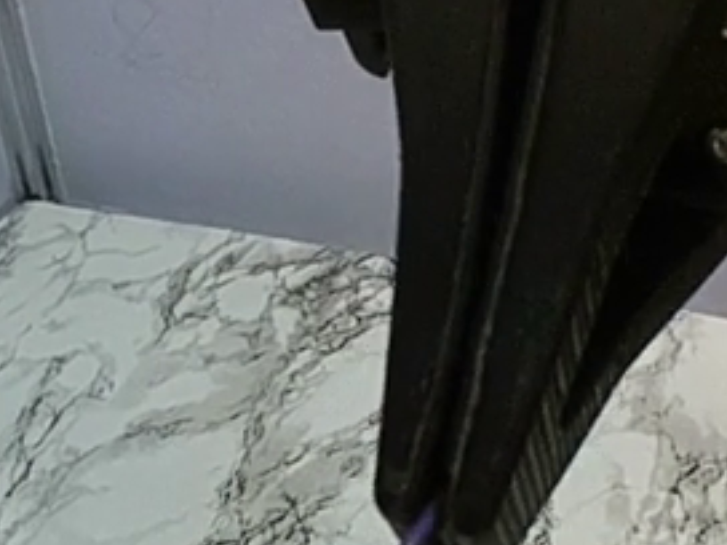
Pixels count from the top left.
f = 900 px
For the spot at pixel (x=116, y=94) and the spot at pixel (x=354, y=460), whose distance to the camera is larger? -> The spot at pixel (x=116, y=94)
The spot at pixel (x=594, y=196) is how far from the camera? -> 7.8 centimetres
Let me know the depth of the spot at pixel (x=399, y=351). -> 8.3 centimetres
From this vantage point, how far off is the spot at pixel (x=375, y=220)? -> 69.7 centimetres
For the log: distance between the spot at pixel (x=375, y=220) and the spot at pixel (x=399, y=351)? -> 61.5 centimetres
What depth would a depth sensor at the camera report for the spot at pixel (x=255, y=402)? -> 51.2 centimetres
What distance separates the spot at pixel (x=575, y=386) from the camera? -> 9.2 centimetres
